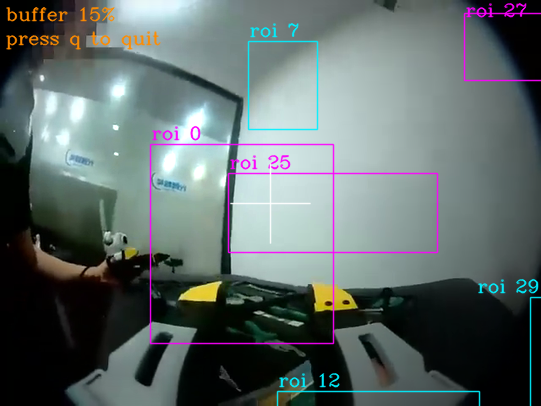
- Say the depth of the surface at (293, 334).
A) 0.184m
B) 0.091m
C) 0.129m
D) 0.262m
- A
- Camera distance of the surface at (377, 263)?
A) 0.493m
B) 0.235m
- A
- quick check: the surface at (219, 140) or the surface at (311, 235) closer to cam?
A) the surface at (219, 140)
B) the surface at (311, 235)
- B
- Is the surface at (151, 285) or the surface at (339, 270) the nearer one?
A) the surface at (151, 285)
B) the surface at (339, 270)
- A
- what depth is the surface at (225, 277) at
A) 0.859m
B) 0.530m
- A
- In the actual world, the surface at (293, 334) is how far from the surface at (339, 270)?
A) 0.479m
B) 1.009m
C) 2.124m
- A
